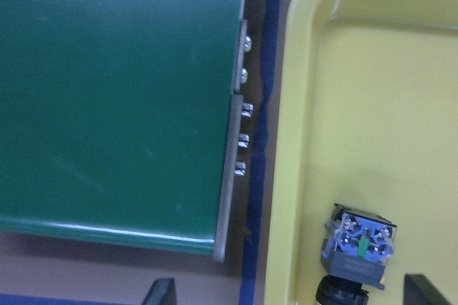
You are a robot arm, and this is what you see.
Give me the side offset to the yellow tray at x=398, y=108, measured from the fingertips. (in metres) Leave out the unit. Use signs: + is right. +0.08
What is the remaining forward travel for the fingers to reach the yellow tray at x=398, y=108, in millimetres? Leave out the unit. 92
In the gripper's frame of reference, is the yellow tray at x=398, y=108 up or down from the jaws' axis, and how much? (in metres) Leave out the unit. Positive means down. -0.08
